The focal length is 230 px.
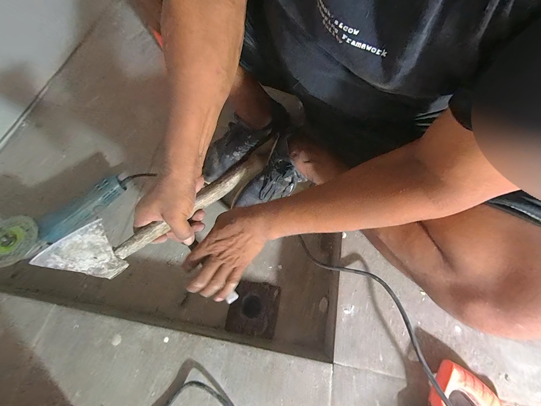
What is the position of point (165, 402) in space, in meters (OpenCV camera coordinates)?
(-0.163, 0.311, 0.357)

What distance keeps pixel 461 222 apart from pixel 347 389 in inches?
12.02

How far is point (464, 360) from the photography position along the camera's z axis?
1.204 ft

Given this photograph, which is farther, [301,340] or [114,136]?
[114,136]

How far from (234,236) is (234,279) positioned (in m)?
0.07

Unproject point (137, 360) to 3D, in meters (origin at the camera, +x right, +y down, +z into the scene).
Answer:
(-0.221, 0.261, 0.378)

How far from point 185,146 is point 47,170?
0.57 meters

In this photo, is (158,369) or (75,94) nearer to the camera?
(158,369)

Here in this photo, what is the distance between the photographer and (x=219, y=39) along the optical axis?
298 mm

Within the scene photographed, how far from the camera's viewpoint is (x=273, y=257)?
52.2 cm

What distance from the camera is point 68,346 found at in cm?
38.7

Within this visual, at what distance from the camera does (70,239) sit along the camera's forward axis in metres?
0.27

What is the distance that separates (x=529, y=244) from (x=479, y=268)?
51 millimetres

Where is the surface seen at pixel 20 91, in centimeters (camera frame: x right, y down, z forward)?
(-77.9, -34.7, 71.1)

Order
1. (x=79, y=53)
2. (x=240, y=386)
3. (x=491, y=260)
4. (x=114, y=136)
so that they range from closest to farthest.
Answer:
(x=491, y=260) → (x=240, y=386) → (x=114, y=136) → (x=79, y=53)

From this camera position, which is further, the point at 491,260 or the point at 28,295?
the point at 28,295

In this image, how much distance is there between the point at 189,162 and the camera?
322mm

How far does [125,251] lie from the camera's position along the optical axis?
13.18 inches

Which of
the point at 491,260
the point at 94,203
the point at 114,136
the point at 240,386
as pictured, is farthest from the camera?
the point at 114,136

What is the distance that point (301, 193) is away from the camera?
0.33 m

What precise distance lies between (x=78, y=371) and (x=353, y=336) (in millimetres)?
460

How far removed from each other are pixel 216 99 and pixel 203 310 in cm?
42.1

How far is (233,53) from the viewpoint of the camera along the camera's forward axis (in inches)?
12.63
